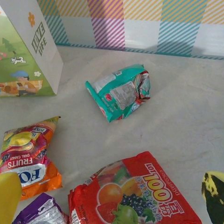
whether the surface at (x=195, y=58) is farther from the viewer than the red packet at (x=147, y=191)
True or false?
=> True.
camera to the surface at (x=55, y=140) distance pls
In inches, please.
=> From the lens, the surface at (x=55, y=140) is about 15.2 inches away.
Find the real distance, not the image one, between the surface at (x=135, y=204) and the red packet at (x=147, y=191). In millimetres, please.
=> The actual distance between the surface at (x=135, y=204) and the red packet at (x=147, y=191) is close to 26 millimetres.
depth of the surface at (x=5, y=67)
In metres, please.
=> Measured from the camera, the surface at (x=5, y=67) is 0.355 metres away.
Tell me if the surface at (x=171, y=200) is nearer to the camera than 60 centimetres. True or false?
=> True.
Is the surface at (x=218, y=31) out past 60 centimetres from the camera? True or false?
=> False.
